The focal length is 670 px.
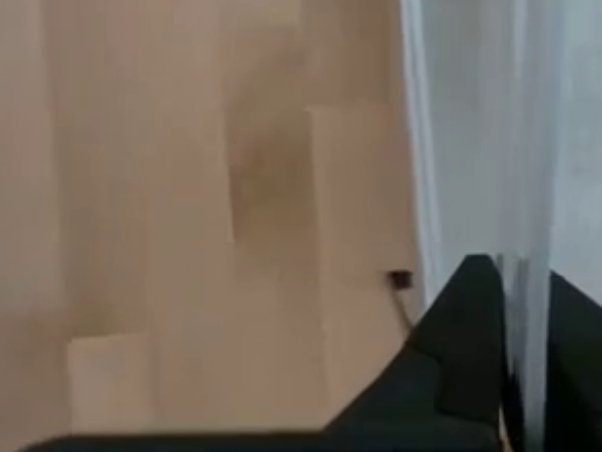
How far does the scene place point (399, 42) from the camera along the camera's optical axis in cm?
38.0

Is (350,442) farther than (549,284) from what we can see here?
No

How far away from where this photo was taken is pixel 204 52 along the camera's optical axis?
1.266ft

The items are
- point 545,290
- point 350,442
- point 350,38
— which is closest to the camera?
point 350,442

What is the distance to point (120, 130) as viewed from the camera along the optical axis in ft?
1.287

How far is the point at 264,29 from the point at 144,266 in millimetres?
148

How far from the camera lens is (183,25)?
1.263ft

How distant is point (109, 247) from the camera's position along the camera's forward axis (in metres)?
0.399

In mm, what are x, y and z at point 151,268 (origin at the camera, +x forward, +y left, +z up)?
(399, 81, -23)

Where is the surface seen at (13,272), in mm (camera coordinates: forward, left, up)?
(403, 153, -24)

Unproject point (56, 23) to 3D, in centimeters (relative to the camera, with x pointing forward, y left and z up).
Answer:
(38.8, 13.0, 11.1)

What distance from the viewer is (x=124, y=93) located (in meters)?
0.390

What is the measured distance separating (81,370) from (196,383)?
0.063 meters

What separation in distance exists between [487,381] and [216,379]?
0.352 meters

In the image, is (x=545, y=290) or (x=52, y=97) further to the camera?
(x=52, y=97)

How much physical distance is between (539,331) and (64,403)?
377 mm

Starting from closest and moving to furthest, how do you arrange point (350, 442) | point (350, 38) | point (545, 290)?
point (350, 442)
point (545, 290)
point (350, 38)

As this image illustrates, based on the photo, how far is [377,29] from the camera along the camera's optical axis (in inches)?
14.89

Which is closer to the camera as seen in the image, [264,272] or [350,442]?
[350,442]

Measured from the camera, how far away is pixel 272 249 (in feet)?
1.296

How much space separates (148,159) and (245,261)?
0.256 ft

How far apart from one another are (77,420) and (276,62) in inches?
9.03

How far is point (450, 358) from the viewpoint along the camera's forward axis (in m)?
0.070
